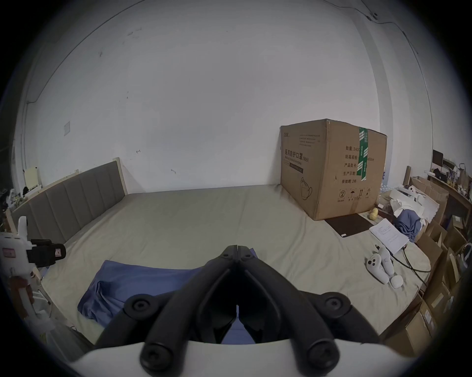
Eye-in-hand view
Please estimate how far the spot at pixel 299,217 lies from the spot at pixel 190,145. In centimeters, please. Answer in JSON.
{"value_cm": 95.4}
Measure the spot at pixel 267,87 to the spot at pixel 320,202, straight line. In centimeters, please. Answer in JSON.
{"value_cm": 95.4}
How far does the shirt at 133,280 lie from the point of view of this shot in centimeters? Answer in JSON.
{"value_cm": 32.4}
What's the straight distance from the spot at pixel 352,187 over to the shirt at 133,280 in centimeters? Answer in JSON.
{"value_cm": 105.1}
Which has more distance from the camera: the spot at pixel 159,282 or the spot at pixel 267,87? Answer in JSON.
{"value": "spot at pixel 267,87"}
